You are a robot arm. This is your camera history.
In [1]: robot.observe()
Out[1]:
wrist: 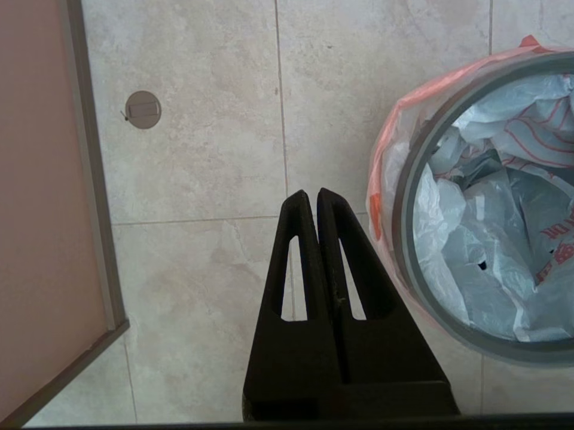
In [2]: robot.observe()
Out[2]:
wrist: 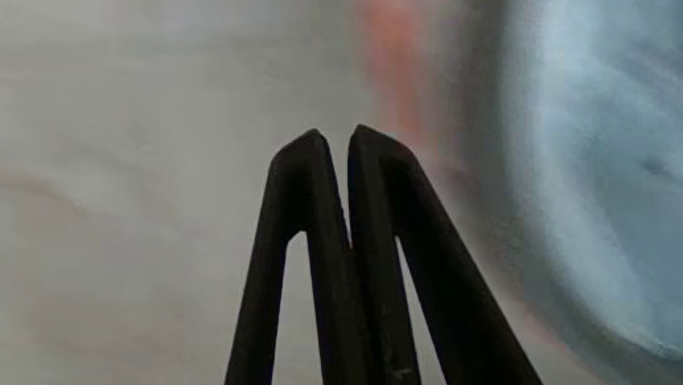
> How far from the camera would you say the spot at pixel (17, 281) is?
21.8 in
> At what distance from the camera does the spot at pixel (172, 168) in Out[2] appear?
21.3 in
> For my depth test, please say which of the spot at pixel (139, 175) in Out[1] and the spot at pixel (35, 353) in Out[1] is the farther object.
the spot at pixel (139, 175) in Out[1]
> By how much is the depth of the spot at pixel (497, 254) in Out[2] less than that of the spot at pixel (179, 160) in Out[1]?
14.3 in
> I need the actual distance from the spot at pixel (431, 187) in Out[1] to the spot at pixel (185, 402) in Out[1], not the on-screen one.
23.5 in
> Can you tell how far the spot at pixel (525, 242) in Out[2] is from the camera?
10.8 in
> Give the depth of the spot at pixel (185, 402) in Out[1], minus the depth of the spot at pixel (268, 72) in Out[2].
6.7 in
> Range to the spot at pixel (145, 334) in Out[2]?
23.0 in
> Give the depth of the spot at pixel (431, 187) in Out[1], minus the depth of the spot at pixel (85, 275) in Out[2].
-8.4 in
